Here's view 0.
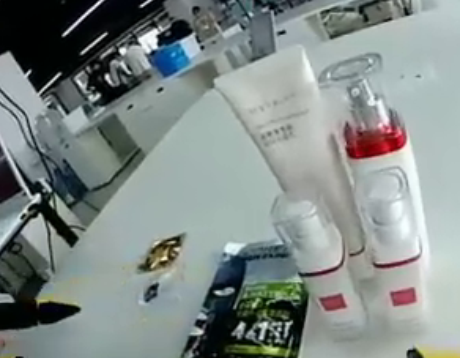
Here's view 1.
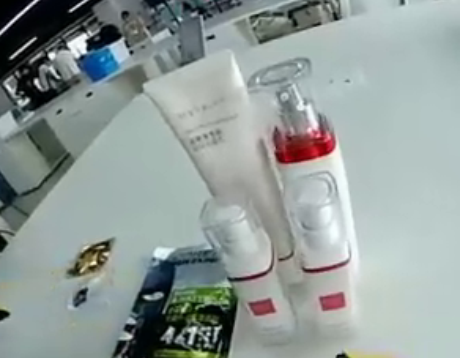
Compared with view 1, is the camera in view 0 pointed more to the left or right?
Left.

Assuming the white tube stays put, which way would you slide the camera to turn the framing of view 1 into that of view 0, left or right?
Left.

